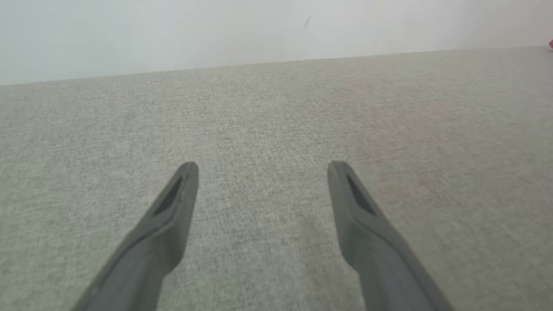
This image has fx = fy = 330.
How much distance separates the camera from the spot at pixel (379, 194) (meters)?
Approx. 0.135 m
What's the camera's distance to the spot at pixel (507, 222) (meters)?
Approx. 0.126 m
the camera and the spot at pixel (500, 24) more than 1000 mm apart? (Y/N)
N
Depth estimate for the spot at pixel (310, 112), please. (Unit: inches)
Approx. 7.7 in
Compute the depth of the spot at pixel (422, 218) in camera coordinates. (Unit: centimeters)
Approx. 12.5 cm
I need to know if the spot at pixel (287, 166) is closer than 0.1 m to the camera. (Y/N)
N
